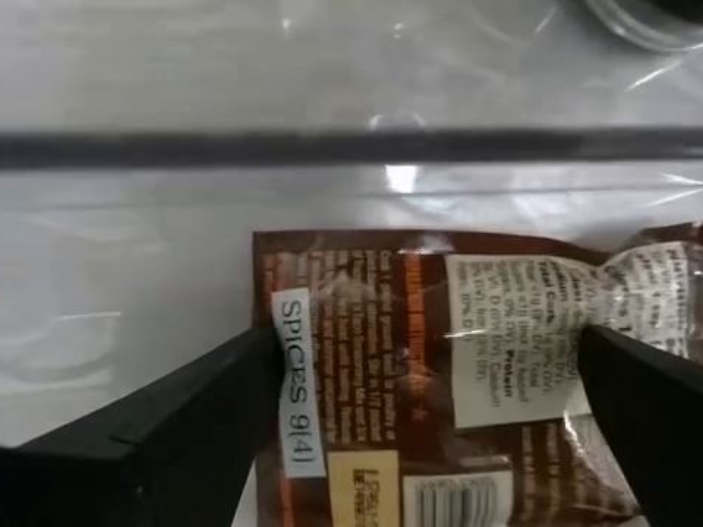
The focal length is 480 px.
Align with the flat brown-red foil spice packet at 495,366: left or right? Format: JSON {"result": "right"}
